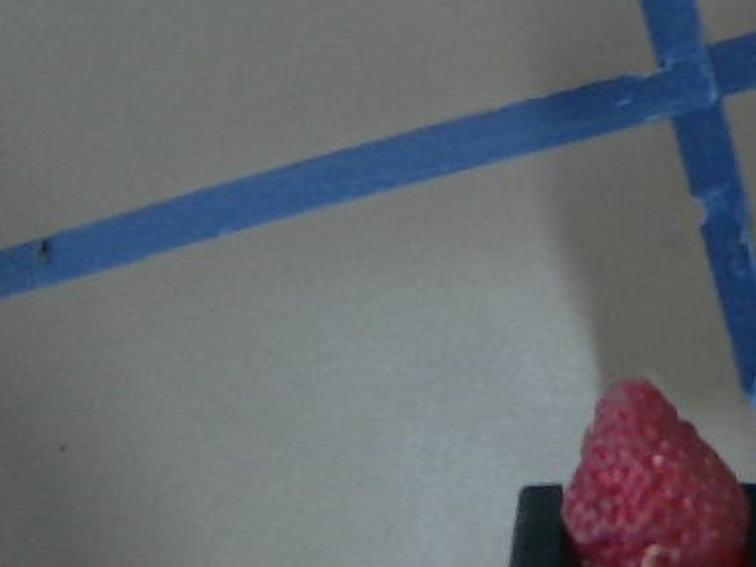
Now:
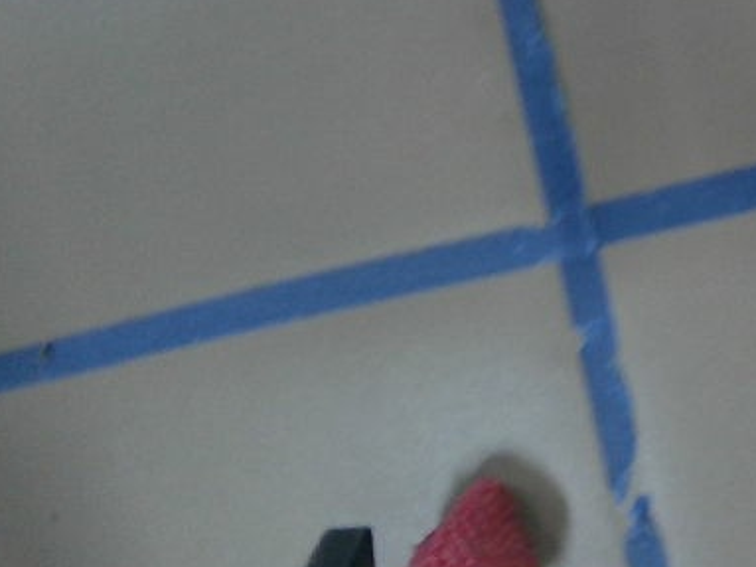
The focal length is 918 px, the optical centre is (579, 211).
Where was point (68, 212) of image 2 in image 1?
[63, 77]
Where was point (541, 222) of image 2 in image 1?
[649, 69]
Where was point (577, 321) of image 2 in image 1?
[696, 189]
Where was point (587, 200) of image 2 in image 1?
[705, 40]
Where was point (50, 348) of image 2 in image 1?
[47, 247]
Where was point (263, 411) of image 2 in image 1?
[311, 314]
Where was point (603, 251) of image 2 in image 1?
[727, 103]
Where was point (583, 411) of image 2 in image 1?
[702, 300]
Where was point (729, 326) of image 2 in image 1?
out of view
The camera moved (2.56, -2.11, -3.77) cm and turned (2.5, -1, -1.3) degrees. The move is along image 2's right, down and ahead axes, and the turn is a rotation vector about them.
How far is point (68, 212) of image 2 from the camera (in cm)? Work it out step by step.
In image 1: (63, 77)
Lens distortion: small
Corrected for the turn = (63, 77) rotated by (-2.5, 1, 1.3) degrees = (89, 107)
Disparity in y = 107 - 212 = -105 px
Pixels from centre = 107 - 211 = -104 px
Depth = (focal length × move down - pixels from centre × move ahead) / disparity = (918 × (-2.11) - (-104) × (-3.77)) / (-105) = (-1936.98 - 392.08) / (-105) = -2329.06 / (-105) = 22.2 cm
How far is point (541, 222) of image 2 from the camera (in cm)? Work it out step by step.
In image 1: (649, 69)
Lens distortion: small
Corrected for the turn = (649, 69) rotated by (-2.5, 1, 1.3) degrees = (667, 111)
Disparity in x = 667 - 541 = 126 px
Pixels from centre = 667 - 579 = 88 px
Depth = (focal length × move right - pixels from centre × move ahead) / disparity = (918 × 2.56 - 88 × (-3.77)) / 126 = (2350.08 - (-331.76)) / 126 = 2681.84 / 126 = 21.3 cm
